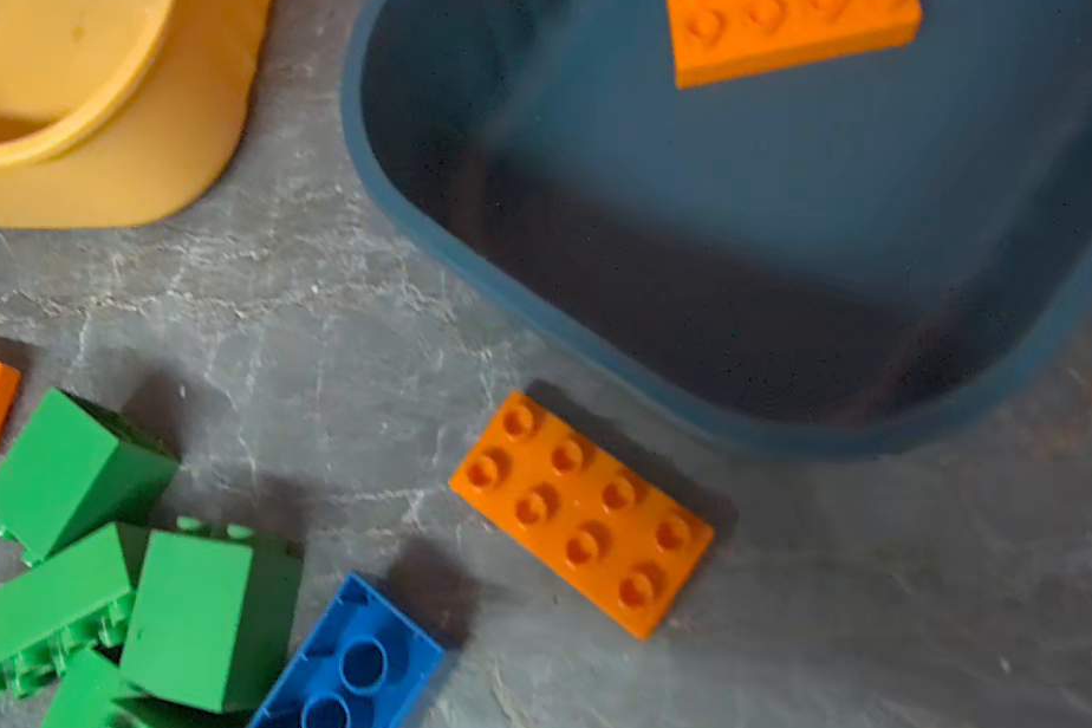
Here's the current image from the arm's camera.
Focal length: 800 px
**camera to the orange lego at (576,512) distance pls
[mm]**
Approximately 208 millimetres.

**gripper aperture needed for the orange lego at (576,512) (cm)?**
Approximately 3.2 centimetres.

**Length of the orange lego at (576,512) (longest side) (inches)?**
Approximately 2.5 inches.

